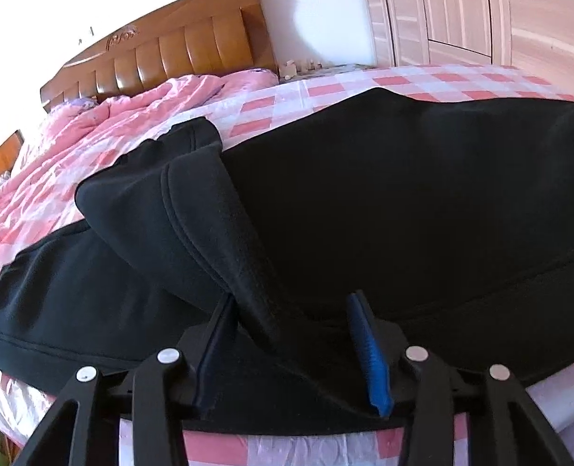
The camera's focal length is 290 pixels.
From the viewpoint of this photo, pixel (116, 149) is 516 millimeters away.
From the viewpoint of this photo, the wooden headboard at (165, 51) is 1363 millimeters away.
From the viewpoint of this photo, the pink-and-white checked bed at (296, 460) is 96 millimeters away.
